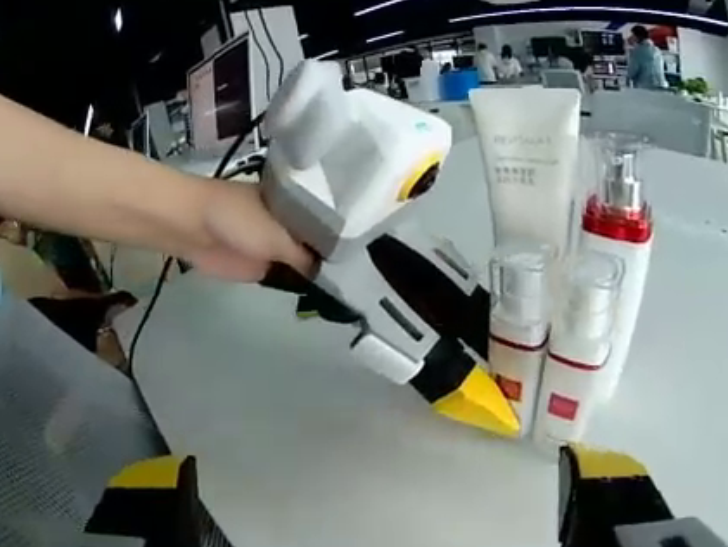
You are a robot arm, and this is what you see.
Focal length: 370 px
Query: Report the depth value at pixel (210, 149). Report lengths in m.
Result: 0.739 m
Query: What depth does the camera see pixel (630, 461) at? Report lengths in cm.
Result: 6.8 cm
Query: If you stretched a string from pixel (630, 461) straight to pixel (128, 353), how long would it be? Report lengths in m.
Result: 0.477 m
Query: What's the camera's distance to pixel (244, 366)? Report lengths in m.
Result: 0.312 m
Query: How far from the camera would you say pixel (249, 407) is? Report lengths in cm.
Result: 26.4 cm
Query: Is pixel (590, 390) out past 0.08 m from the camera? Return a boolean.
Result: True
